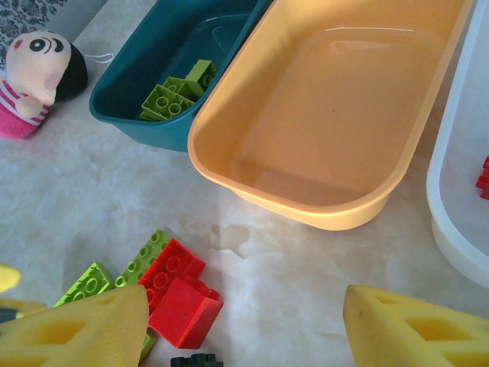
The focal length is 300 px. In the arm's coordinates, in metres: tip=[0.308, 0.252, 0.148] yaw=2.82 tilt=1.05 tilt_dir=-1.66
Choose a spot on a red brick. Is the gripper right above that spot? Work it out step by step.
Red brick: at (483, 174)
Going straight down, the gripper lands at: (320, 338)
Offset right in the picture ~ 0.120 m
Offset up in the picture ~ 0.086 m
Picture right, in the arm's axes = (cos(yaw), sin(yaw)) = (cos(2.82), sin(2.82)) = (-0.949, 0.316)
Picture up, in the arm's axes = (-sin(yaw), cos(yaw)) = (-0.316, -0.949)
Move = offset right * picture right + offset up * picture up = 0.120 * (-0.949, 0.316) + 0.086 * (-0.316, -0.949) = (-0.141, -0.044) m
New position = tip + move = (0.308, 0.252) + (-0.141, -0.044) = (0.167, 0.208) m
Distance to move = sqrt((-0.141)**2 + (-0.044)**2) = 0.148 m
Lined up (within 0.02 m)? 0.148 >= 0.02, so no
